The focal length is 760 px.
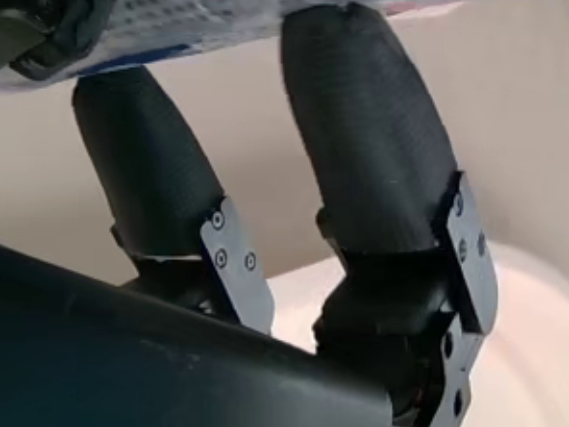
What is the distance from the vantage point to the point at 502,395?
1076 mm

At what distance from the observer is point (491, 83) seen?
3.898 feet

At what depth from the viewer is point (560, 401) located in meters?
1.134

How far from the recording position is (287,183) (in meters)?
0.740

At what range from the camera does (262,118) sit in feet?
2.407

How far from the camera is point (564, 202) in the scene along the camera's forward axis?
52.49 inches

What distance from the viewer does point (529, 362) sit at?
1.105 m

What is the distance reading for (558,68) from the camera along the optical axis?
1.342m

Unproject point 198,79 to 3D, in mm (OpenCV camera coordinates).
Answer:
(-79, -124, 706)

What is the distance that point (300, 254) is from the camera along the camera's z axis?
2.425 feet

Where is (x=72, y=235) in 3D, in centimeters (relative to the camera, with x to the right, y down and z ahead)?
(-17.7, 1.8, 64.9)

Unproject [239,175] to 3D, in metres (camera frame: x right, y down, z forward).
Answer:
(-0.042, -0.036, 0.723)
